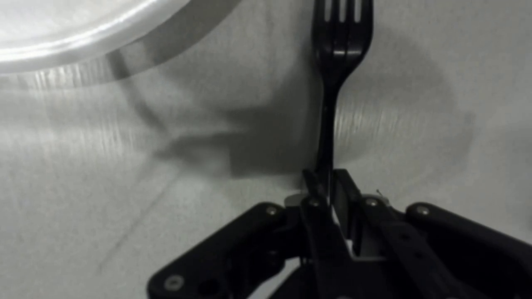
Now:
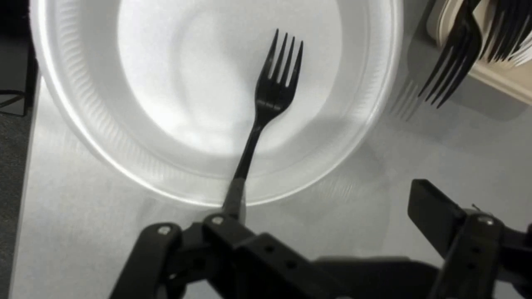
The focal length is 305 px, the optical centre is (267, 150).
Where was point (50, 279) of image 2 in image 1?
out of view
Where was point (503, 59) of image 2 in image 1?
out of view
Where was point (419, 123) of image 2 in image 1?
out of view
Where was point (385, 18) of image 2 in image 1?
out of view
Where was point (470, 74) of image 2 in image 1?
out of view
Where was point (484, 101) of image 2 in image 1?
out of view
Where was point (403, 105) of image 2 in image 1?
out of view
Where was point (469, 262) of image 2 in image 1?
on the gripper
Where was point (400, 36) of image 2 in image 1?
out of view
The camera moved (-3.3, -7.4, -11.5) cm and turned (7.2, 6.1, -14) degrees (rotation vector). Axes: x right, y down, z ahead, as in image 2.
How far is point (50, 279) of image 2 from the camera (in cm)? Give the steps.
Match in image 1: out of view, so can't triangulate
Estimated depth ≈ 23.6 cm
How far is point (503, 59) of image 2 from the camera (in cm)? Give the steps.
Match in image 1: out of view, so can't triangulate
Estimated depth ≈ 26.2 cm
